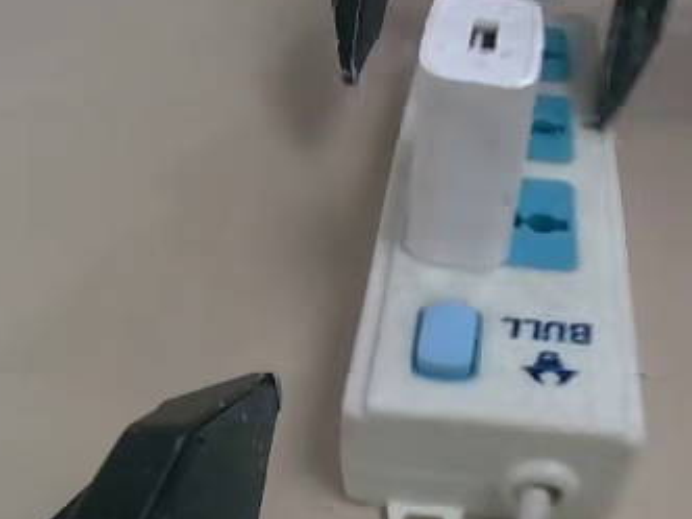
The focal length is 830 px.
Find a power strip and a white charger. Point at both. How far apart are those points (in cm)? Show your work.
Power strip: at (499, 351), depth ≈ 16.2 cm
White charger: at (478, 121), depth ≈ 14.9 cm
Difference in the image plane ≈ 4.2 cm
Depth difference = 16.2 - 14.9 = 1.3 cm
Distance = sqrt(difference in the image plane^2 + depth difference^2) = sqrt(4.2^2 + 1.3^2) = 4.4 cm
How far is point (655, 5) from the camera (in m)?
0.21
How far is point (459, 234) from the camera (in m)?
0.17
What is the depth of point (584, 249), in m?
0.18
